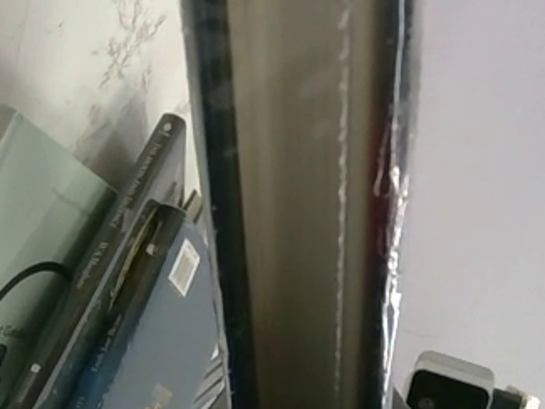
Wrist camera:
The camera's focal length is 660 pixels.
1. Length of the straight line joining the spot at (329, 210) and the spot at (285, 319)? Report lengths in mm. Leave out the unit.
13
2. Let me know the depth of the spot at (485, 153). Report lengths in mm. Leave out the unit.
808
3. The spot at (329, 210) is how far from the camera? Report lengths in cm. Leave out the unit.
6
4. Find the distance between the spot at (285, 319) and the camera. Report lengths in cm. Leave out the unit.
7
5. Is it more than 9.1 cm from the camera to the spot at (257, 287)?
Nope
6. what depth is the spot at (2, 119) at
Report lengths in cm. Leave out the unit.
31
